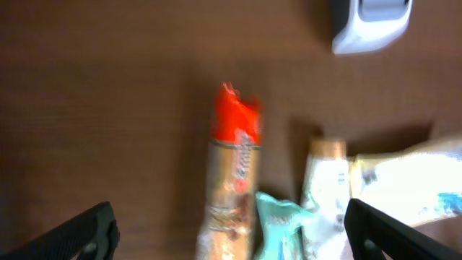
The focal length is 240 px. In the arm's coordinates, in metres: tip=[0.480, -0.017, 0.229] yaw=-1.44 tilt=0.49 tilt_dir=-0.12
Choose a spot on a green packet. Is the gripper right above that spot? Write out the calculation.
Green packet: pixel (283, 215)
Going straight down, the gripper lands at: (208, 156)
Offset right in the image ≈ 0.102 m
Offset up in the image ≈ -0.078 m
Image right, in the arm's axes = (cos(yaw), sin(yaw)) = (cos(-1.44), sin(-1.44)) = (0.130, -0.991)
Image up, in the arm's axes = (-sin(yaw), cos(yaw)) = (0.991, 0.130)
Move = offset right · image right + offset up · image up = 0.102 · (0.130, -0.991) + (-0.078) · (0.991, 0.130) = (-0.064, -0.111) m
New position = tip + move = (0.480, -0.017) + (-0.064, -0.111) = (0.416, -0.128) m
Distance to move = √((-0.064)² + (-0.111)²) = 0.128 m
Lined up (within 0.02 m)? 0.128 ≥ 0.02, so no
